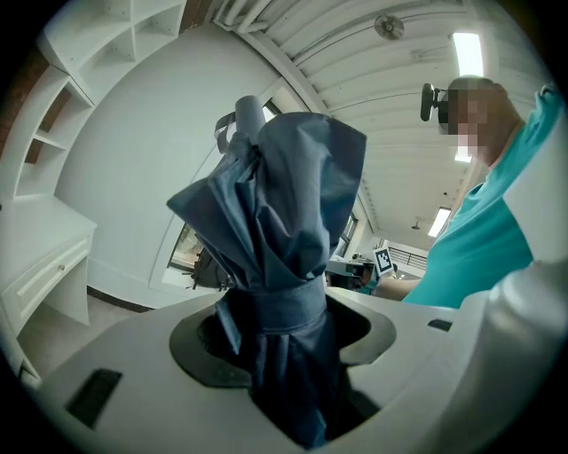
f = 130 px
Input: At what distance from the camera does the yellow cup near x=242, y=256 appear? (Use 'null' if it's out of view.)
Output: null
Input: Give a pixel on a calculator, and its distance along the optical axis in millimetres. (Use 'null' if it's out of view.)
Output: null
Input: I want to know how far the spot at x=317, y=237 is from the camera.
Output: Approximately 68 mm.
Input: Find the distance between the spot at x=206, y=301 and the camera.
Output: Around 77 mm.
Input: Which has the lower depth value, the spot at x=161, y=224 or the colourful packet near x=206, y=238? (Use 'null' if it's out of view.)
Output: null
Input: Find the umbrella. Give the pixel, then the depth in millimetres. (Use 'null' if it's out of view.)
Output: x=284, y=231, 69 mm
